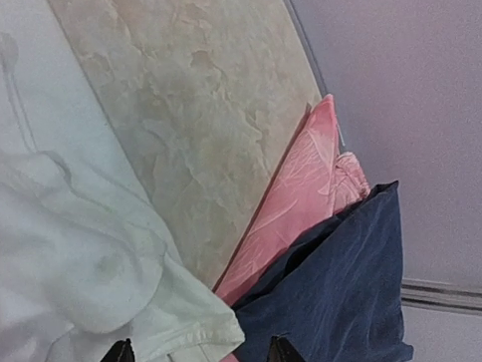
(1) fingertips past the cloth at (329,296) after moving the gripper 0.3 meters forward?
A) Yes
B) No
Solution: A)
(2) To reach the pink garment at (318,181) in this image, which way should the cloth at (329,296) go vertically?
A) down
B) up
Solution: B)
(3) As pictured, are the gripper fingers to the right or the left of the pink garment at (318,181)?
A) left
B) right
Solution: A)
(4) Which direction in the image should the cloth at (329,296) move to be in line with the gripper? Pick right or left.
A) left
B) right
Solution: A)
